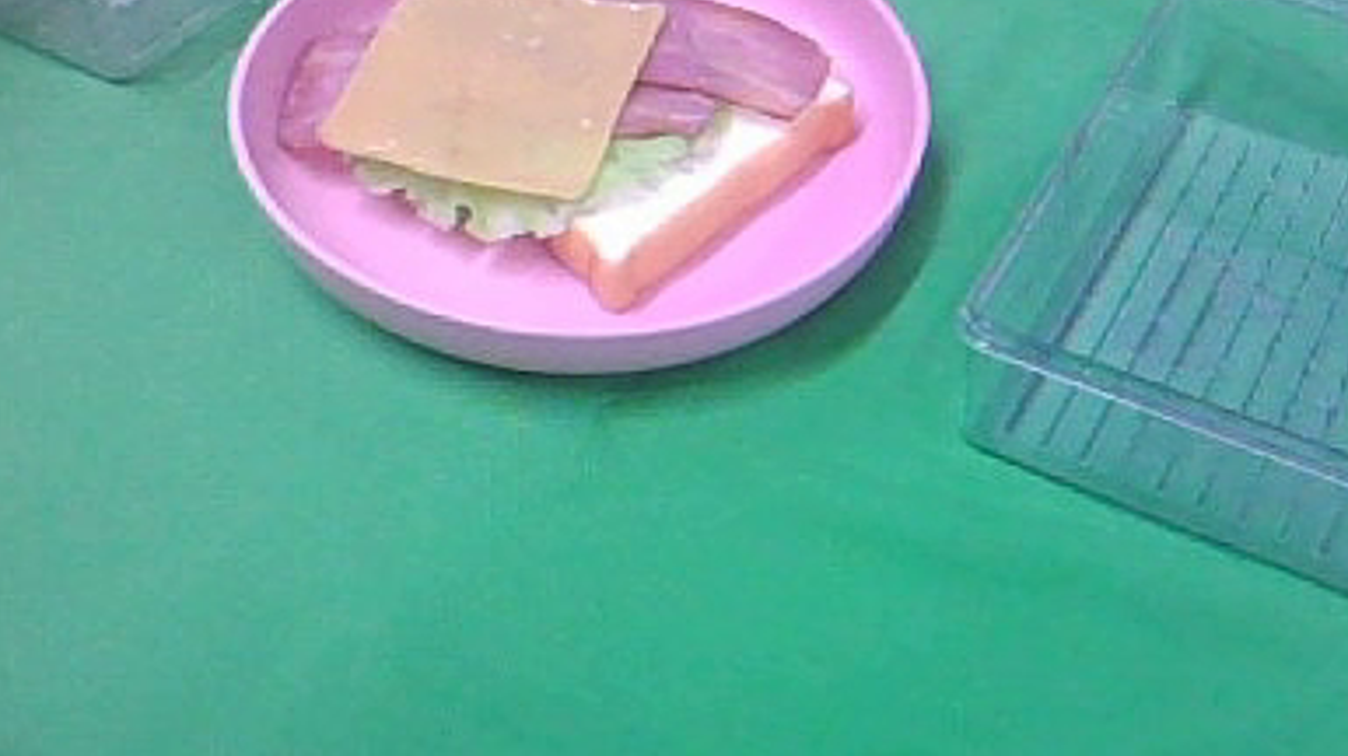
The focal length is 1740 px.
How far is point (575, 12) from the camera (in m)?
0.530
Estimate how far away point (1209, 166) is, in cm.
54.3
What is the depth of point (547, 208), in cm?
48.8
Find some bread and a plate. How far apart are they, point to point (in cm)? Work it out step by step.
Bread: pixel (628, 243), depth ≈ 48.1 cm
Plate: pixel (456, 295), depth ≈ 48.9 cm
Difference across the image ≈ 5.0 cm
Depth difference = 48.9 - 48.1 = 0.8 cm
Distance = sqrt(difference across the image^2 + depth difference^2) = sqrt(5.0^2 + 0.8^2) = 5.1 cm
